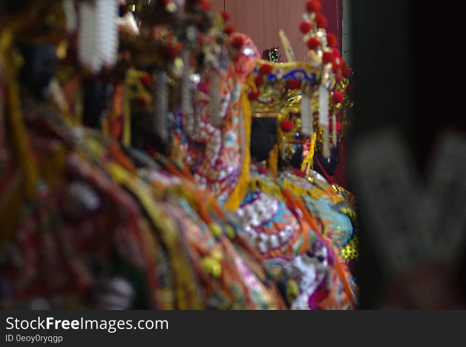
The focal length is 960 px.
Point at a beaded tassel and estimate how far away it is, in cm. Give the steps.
Location: (186, 95)
Edge pixels: (185, 49), (188, 134)
Size in pixels = sqrt((188 - 185)^2 + (134 - 49)^2) = 85 px
Actual size ≈ 8.2 cm
Distance from the camera = focal length * actual size / size in pixels = 960 * 8.2 / 85 = 92.6 cm
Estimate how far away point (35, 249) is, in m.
0.706
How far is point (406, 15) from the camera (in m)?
0.559
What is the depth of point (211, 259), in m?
0.814
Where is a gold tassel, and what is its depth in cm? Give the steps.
Location: (247, 158)
Edge pixels: (237, 208), (244, 90)
Size in pixels = sqrt((244 - 237)^2 + (208 - 90)^2) = 118 px
Actual size ≈ 13.5 cm
Distance from the camera = focal length * actual size / size in pixels = 960 * 13.5 / 118 = 109.8 cm
